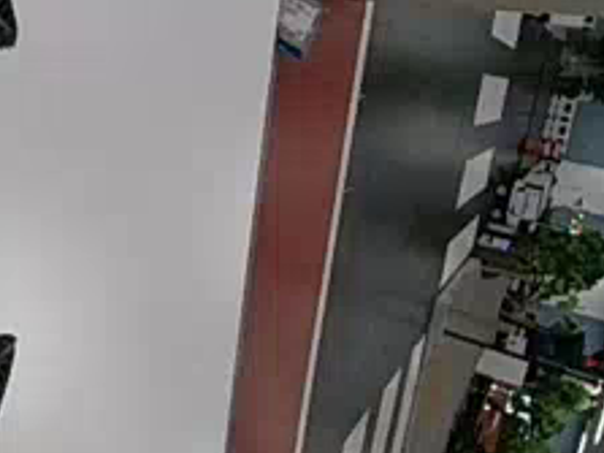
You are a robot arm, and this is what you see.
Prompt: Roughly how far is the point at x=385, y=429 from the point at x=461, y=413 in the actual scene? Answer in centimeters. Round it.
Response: My estimate is 548 centimeters.

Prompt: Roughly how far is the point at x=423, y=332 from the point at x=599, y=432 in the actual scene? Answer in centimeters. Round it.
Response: My estimate is 511 centimeters.

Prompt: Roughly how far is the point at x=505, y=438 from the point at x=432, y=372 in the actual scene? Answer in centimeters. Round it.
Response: My estimate is 442 centimeters.

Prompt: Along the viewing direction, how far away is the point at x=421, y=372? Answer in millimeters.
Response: That's 6809 millimeters.

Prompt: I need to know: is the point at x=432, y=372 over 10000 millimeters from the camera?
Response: no

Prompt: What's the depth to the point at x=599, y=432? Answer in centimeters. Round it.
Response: Around 978 centimeters.

